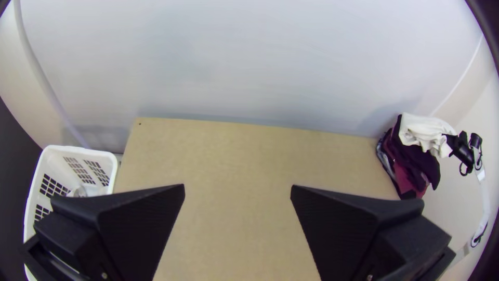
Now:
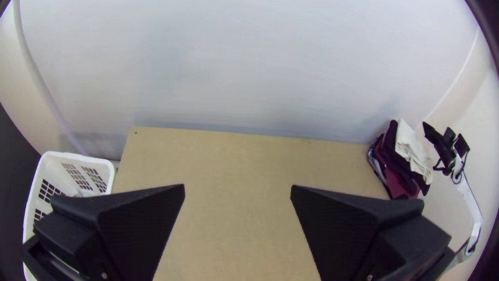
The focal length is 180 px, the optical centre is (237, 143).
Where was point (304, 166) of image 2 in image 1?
[313, 159]
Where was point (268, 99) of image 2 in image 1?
[276, 89]
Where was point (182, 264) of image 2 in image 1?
[186, 260]
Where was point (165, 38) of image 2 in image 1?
[169, 26]
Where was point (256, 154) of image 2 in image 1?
[264, 146]
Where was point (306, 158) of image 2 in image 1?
[315, 151]
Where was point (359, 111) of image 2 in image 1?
[368, 104]
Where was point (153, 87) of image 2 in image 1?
[157, 77]
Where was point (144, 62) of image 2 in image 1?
[148, 51]
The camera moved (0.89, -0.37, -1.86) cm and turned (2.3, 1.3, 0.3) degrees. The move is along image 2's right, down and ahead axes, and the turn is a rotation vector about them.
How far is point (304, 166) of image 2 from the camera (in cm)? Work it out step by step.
In image 1: (313, 159)
Lens distortion: too large to triangulate
Depth ~ 54.5 cm
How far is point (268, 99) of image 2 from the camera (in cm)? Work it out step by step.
In image 1: (276, 89)
Lens distortion: small
Without the rotation = (276, 89) rotated by (-2.3, -1.3, -0.3) degrees = (271, 97)
Parallax in x = 271 - 268 = 3 px, too small to triangulate
Depth ~ 53.4 cm
